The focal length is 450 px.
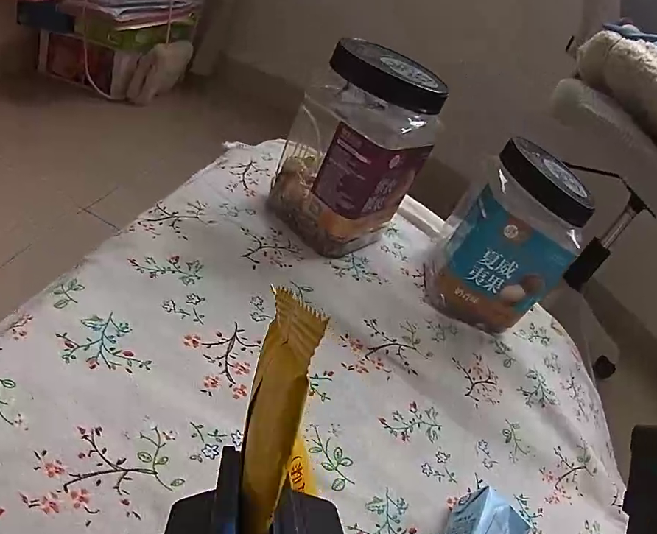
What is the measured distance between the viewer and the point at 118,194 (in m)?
0.77

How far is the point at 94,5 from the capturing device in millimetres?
816

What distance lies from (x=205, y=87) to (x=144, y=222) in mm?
1060

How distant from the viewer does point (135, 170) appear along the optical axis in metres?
0.84

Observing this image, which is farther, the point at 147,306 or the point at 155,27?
the point at 155,27

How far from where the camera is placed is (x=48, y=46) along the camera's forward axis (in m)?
0.98

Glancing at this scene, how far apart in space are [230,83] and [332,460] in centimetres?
126.0

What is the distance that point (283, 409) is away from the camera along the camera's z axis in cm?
8.0

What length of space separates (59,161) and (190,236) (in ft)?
2.06

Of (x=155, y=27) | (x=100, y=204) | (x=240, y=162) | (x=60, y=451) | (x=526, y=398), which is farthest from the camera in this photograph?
(x=155, y=27)

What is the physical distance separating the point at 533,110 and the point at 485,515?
1131mm

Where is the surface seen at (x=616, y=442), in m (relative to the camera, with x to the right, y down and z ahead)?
(0.705, 0.364, 0.861)

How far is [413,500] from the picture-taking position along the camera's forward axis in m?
0.25

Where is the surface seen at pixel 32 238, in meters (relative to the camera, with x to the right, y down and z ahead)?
(-0.458, -0.064, 0.608)

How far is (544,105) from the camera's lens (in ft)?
3.50

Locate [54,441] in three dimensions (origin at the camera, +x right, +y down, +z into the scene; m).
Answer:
(-0.138, 0.085, 0.187)

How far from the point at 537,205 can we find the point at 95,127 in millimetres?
936

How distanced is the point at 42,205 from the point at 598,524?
2.909ft

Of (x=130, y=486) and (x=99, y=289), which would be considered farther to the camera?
(x=99, y=289)

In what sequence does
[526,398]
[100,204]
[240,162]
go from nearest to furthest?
[526,398], [240,162], [100,204]

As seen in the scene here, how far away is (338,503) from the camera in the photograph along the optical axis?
230 millimetres

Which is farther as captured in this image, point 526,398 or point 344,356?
point 526,398

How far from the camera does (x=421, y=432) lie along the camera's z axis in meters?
0.29
